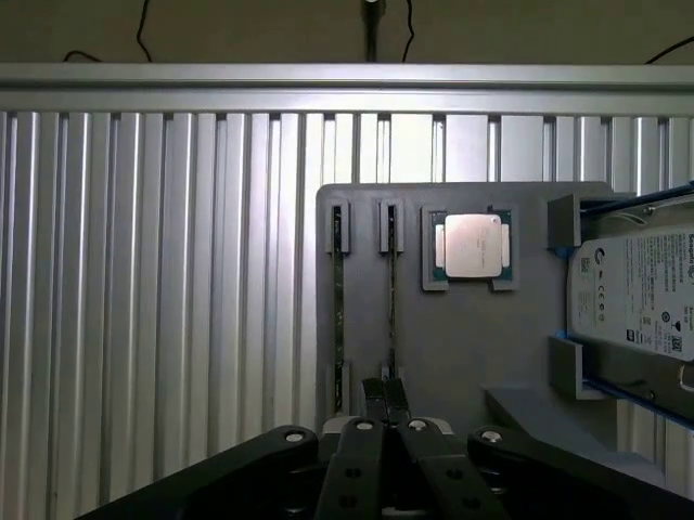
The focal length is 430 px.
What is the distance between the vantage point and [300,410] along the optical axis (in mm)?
305

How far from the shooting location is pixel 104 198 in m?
0.314

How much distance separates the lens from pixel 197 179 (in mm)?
312

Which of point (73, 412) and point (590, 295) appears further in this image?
point (73, 412)

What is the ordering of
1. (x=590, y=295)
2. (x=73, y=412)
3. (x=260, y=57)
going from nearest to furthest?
(x=590, y=295) < (x=73, y=412) < (x=260, y=57)

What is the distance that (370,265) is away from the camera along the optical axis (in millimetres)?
298

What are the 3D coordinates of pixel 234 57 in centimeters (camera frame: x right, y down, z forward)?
(-30.0, -55.9, 114.3)

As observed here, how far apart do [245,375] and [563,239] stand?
0.769ft

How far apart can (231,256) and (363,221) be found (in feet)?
0.325

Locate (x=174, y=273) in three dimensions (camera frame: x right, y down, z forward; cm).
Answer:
(-12.6, 0.6, 31.1)

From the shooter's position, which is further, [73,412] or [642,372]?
[73,412]

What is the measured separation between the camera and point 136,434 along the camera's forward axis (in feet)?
1.008

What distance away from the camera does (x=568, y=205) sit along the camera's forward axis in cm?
26.3

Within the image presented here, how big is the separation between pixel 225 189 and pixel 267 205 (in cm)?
3.3

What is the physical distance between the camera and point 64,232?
0.315m

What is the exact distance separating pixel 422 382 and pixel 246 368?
125mm

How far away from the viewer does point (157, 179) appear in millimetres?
313

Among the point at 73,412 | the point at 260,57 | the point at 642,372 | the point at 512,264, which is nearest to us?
the point at 642,372

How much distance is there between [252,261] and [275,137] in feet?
0.306

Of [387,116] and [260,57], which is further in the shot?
[260,57]

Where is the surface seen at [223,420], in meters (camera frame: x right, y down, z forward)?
(-0.088, 0.112, 0.306)

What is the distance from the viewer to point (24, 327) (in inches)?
12.36

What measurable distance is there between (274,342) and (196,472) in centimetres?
22.4
